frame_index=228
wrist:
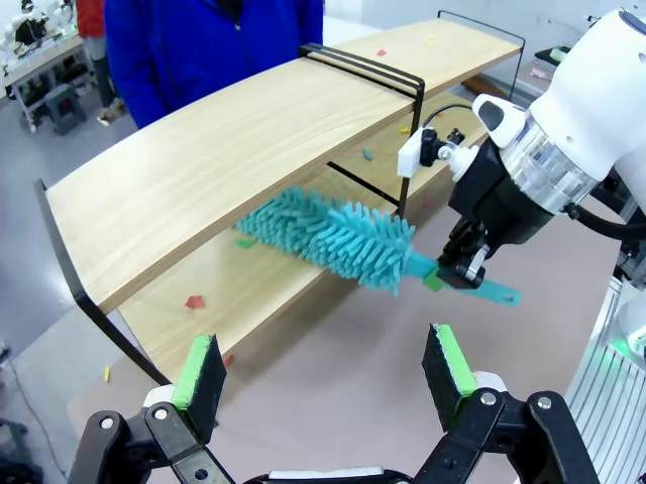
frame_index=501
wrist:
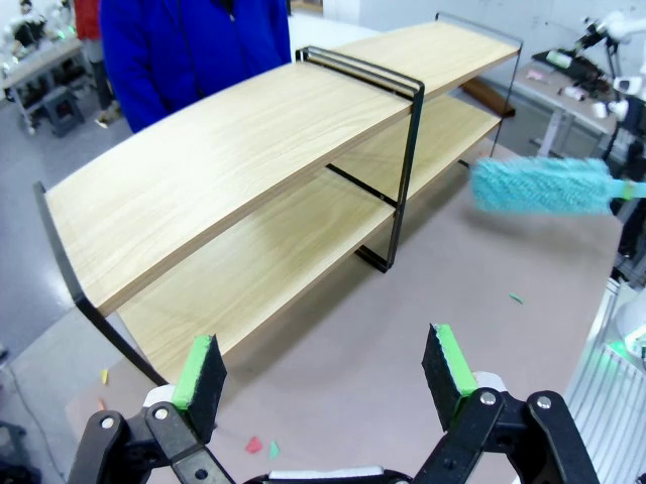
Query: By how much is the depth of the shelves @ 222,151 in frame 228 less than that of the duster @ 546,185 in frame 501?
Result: 9.6 in
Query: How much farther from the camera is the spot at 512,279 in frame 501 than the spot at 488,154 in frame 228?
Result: 14.2 in
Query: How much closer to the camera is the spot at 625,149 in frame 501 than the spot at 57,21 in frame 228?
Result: 47.6 in
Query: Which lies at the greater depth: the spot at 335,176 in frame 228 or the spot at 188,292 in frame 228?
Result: the spot at 335,176 in frame 228
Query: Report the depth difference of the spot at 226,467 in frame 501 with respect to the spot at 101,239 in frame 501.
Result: 6.9 in
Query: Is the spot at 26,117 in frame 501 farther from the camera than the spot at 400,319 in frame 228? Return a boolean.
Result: true
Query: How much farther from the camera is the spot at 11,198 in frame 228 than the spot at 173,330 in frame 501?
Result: 71.1 in
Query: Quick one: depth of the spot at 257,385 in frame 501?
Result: 20.9 in
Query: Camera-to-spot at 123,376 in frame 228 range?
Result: 20.6 in
